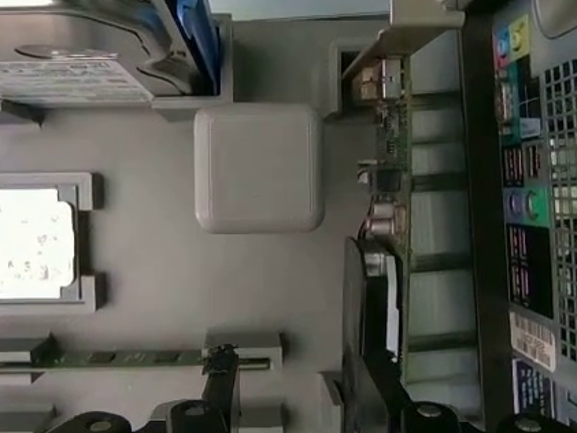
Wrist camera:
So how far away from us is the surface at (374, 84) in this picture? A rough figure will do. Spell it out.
nineteen centimetres
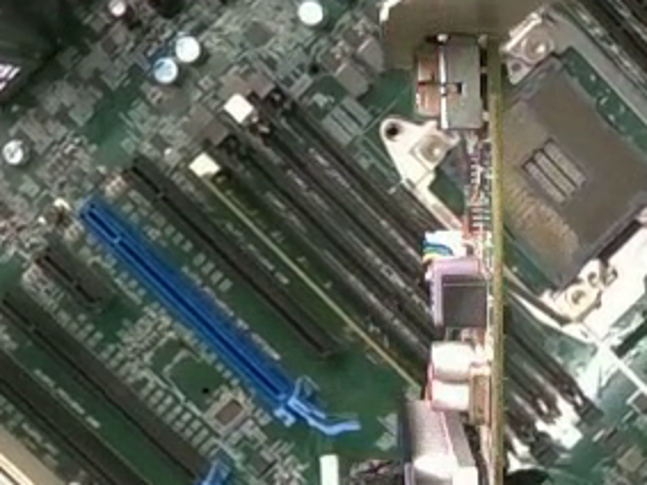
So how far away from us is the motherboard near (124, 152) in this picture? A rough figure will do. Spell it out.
thirty centimetres
